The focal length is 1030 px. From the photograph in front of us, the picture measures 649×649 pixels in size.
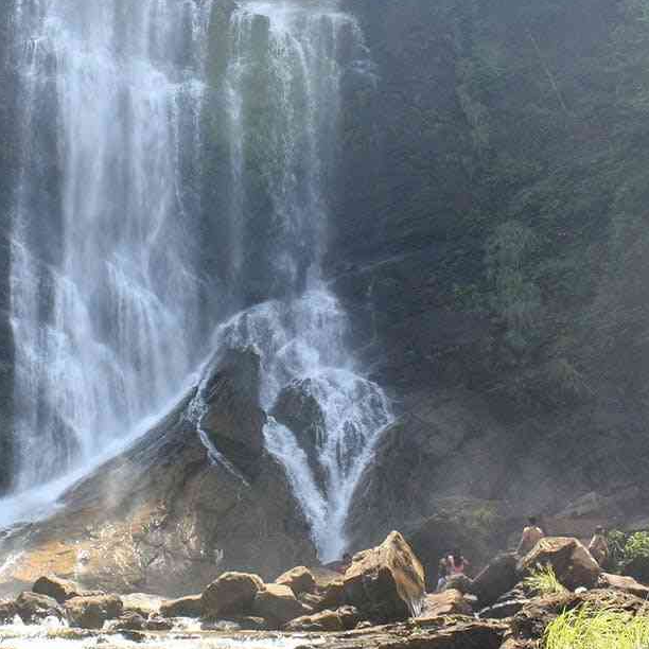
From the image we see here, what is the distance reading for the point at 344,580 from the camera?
19677 mm

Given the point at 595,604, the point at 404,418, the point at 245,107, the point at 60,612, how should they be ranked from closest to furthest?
the point at 595,604
the point at 60,612
the point at 404,418
the point at 245,107

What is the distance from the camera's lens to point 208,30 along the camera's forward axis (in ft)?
119

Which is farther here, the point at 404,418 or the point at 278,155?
the point at 278,155

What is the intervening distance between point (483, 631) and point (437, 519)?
29.3 feet

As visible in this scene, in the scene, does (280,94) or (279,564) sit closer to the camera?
(279,564)

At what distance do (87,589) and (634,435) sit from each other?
1502 centimetres

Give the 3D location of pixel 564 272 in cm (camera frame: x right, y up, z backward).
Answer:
(735, 163, -3213)

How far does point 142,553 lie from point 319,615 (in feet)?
22.4

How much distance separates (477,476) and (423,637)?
12640 millimetres

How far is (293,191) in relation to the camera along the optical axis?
35642 mm

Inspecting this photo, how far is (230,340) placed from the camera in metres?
31.7

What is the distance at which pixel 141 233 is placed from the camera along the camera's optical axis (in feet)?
110

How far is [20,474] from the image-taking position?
92.0 ft

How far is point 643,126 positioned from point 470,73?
6.57 m

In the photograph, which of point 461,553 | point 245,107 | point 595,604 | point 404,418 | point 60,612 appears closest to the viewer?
point 595,604

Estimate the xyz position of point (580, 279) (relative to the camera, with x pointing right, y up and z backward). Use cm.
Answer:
(772, 139, -3173)

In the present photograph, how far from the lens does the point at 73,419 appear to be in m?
29.3

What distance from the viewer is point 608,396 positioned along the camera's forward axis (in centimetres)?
2941

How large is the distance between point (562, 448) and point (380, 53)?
1674cm

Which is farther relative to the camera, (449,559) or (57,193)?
(57,193)

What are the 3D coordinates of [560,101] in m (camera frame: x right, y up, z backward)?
(8.28, 7.86, -36.46)

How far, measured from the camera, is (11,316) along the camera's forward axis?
98.4 feet
